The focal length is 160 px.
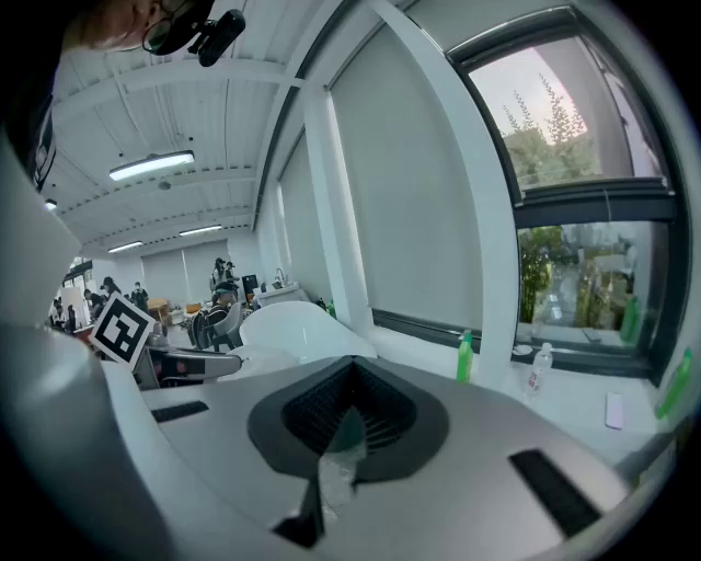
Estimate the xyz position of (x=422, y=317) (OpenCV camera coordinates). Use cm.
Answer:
(35.3, 19.4, 78.2)

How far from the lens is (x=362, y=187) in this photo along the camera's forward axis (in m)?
0.95

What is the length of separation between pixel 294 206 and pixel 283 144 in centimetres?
79.4

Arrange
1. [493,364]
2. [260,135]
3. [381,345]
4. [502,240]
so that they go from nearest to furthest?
[502,240] → [493,364] → [381,345] → [260,135]

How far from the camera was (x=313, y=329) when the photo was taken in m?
1.30

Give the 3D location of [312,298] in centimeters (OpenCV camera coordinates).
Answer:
(-48.3, 24.6, 199.6)

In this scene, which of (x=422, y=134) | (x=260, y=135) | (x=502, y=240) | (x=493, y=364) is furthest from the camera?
(x=260, y=135)

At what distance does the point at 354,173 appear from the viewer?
97.1 centimetres

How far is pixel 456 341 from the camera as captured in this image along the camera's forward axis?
2.495 feet

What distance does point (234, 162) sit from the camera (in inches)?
75.58

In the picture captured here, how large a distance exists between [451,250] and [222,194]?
401.2 cm

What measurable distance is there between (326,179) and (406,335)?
1140 mm

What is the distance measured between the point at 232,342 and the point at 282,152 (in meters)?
2.20

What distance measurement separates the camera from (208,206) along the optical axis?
291.7cm

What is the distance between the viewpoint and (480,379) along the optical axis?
1.355 ft

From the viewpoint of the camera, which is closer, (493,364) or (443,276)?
(493,364)

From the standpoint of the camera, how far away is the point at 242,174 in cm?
214.9

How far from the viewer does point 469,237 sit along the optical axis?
53.1 cm

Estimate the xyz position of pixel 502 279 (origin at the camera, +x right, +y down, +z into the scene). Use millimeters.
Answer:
(386, 3, 338)

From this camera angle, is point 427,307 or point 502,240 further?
point 427,307

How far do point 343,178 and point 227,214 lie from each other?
13.107 ft

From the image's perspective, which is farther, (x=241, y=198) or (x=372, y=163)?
(x=241, y=198)

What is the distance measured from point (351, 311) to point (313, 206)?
1.09m
